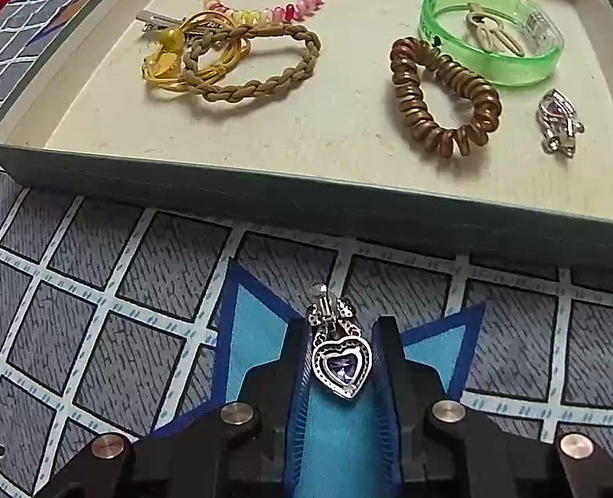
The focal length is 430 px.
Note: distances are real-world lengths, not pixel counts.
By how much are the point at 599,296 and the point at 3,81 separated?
14.17 inches

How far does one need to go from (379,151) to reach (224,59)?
88mm

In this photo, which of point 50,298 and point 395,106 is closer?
point 50,298

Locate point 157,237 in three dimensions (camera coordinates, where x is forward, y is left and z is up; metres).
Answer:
(0.155, 0.057, 0.004)

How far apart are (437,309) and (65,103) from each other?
20.7 centimetres

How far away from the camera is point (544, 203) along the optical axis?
0.468ft

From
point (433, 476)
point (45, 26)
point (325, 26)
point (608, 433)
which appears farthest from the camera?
point (45, 26)

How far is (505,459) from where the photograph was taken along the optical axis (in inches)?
2.43

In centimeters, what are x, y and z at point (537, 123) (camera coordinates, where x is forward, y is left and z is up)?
(16.0, -10.0, 5.4)

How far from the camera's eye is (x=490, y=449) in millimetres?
65

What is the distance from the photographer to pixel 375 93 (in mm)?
172

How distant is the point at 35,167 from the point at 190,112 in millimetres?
73

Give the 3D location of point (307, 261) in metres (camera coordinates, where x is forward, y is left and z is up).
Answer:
(0.144, 0.000, -0.004)

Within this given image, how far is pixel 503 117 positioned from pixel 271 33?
0.113 meters

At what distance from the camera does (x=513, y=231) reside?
116 mm

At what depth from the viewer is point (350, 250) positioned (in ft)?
0.473

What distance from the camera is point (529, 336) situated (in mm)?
124

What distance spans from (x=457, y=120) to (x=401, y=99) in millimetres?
26

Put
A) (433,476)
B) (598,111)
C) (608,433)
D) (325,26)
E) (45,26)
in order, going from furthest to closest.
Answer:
(45,26) → (325,26) → (598,111) → (608,433) → (433,476)

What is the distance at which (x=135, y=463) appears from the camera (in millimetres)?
69

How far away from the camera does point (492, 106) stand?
0.140m

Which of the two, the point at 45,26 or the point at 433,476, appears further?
the point at 45,26

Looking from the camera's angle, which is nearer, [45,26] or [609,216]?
[609,216]
